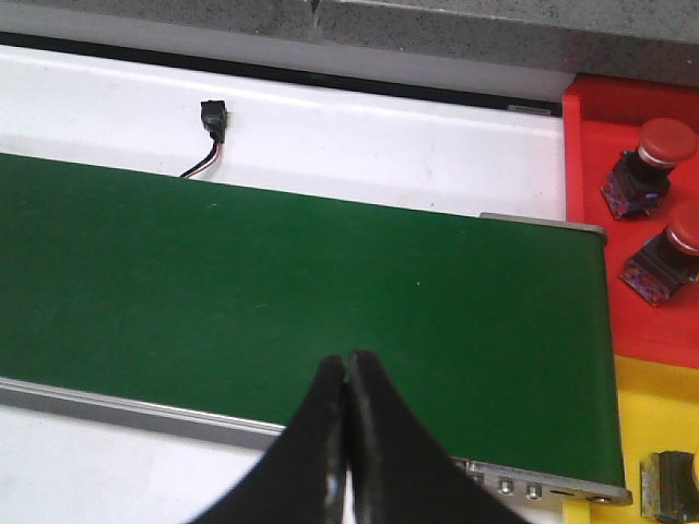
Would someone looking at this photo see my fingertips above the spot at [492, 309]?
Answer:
No.
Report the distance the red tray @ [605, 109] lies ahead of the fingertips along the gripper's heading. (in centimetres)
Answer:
The red tray @ [605, 109]: 37.5 centimetres.
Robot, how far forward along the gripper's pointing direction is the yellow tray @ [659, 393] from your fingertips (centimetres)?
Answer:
19.2 centimetres ahead.
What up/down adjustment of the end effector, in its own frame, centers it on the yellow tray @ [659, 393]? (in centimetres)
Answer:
Shift 13.4 centimetres down.
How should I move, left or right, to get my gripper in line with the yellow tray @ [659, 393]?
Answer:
It's right for the yellow tray @ [659, 393].
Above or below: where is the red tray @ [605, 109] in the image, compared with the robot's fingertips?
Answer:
In the image, the red tray @ [605, 109] is above the robot's fingertips.
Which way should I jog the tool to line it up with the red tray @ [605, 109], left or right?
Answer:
Right.
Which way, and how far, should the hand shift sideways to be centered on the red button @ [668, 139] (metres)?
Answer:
0.209 metres right, approximately.
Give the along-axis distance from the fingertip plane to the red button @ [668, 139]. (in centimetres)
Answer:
About 26.6 centimetres.
